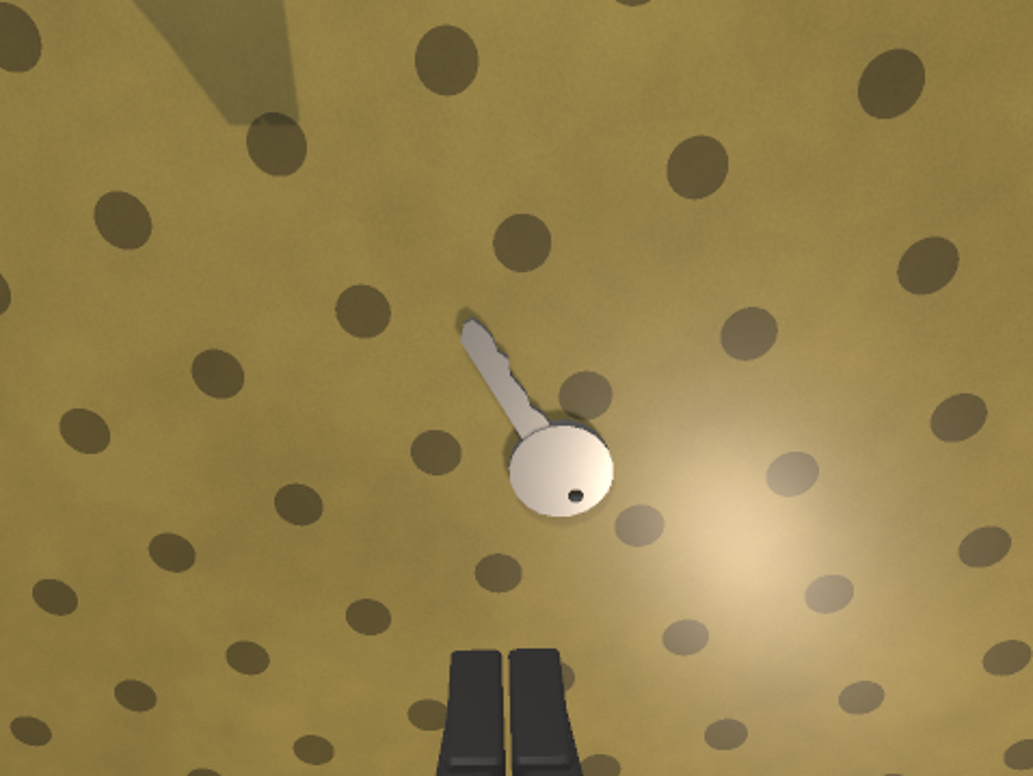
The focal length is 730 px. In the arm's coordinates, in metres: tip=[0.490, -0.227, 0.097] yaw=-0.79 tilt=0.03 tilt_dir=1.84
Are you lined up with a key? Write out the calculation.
Key: at (543, 442)
Going straight down, the gripper lands at: (508, 416)
Gap right in the image: about 0.008 m
Gap up in the image: about -0.008 m
Image right, in the arm's axes = (cos(yaw), sin(yaw)) = (cos(-0.79), sin(-0.79)) = (0.704, -0.710)
Image up, in the arm's axes = (-sin(yaw), cos(yaw)) = (0.710, 0.704)
Move = gap right * image right + gap up * image up = 0.008 * (0.704, -0.710) + (-0.008) * (0.710, 0.704) = (0.000, -0.011) m
Target = tip + move = (0.490, -0.227) + (0.000, -0.011) = (0.490, -0.238) m
Distance to move = sqrt(0.000^2 + (-0.011)^2) = 0.011 m
Lined up (within 0.02 m)? 0.011 < 0.02, so yes
